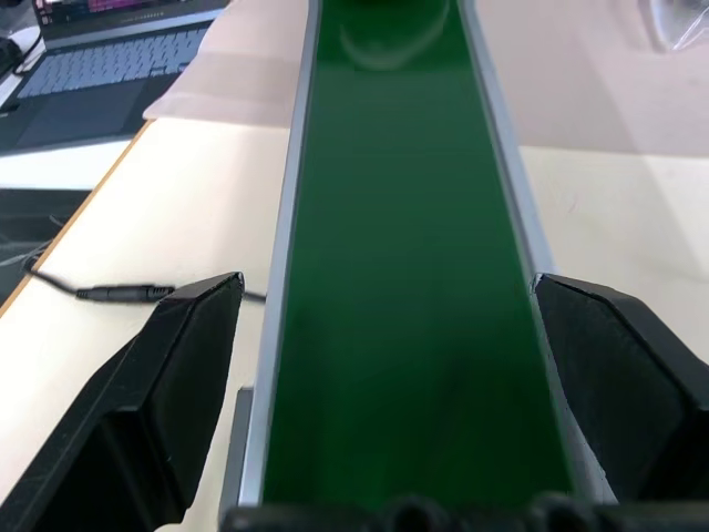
Between the spot at (309, 220) and the spot at (686, 288), the lens is nearest to the spot at (309, 220).
Of the spot at (402, 289) and the spot at (123, 193), the more remote from the camera is the spot at (123, 193).
The spot at (49, 60) is at a depth of 55.7 cm.
Along the camera's viewing axis, the spot at (347, 399) is 11.2 cm out.
The range from the camera to the spot at (19, 137) is 46.6 cm.
